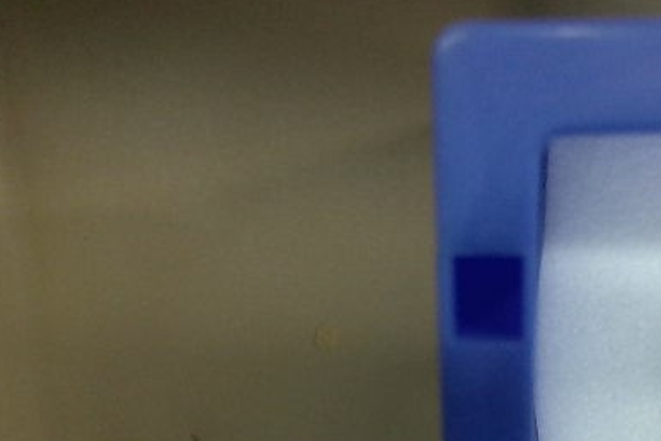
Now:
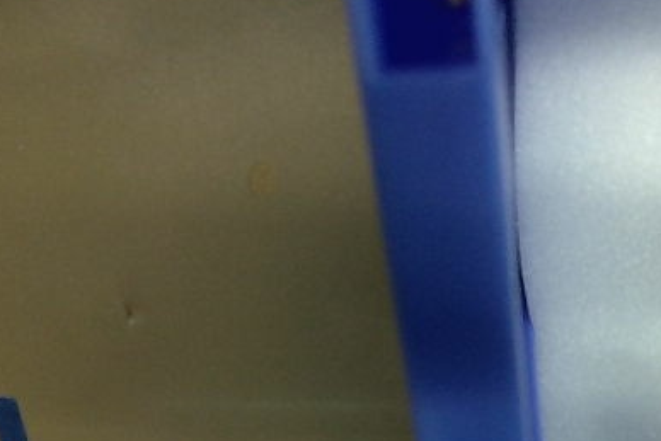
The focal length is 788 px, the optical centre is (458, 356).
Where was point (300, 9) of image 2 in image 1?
[373, 199]
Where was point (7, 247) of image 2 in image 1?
[92, 381]
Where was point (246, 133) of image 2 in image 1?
[316, 296]
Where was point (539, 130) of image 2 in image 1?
[577, 320]
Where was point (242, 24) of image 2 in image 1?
[322, 209]
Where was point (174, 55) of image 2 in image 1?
[260, 230]
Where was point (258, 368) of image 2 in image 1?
out of view
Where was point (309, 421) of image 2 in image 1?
out of view
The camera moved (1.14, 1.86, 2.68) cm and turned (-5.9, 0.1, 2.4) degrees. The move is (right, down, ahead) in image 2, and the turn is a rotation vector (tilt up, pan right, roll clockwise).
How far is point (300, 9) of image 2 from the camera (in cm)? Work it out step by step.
Match in image 1: (373, 199)
Lens distortion: small
Without the rotation = (373, 199) rotated by (5.9, -0.1, -2.4) degrees = (361, 116)
Shift in y = 116 − 9 = 107 px
Pixels from centre = 116 − 356 = -240 px
Depth = (focal length × move down − pixels from centre × move ahead) / shift = (788 × 1.86 − (-240) × 2.68) / 107 = (1465.68 − (-643.2)) / 107 = 2108.88 / 107 = 19.7 cm
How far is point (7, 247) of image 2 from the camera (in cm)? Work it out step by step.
Match in image 1: (92, 381)
Lens distortion: small
Without the rotation = (92, 381) rotated by (5.9, -0.1, -2.4) degrees = (90, 315)
Shift in x = 90 − 7 = 83 px
Pixels from centre = 90 − 458 = -368 px
Depth = (focal length × move right − pixels from centre × move ahead) / shift = (788 × 1.14 − (-368) × 2.68) / 83 = (898.32 − (-986.24)) / 83 = 1884.56 / 83 = 22.7 cm
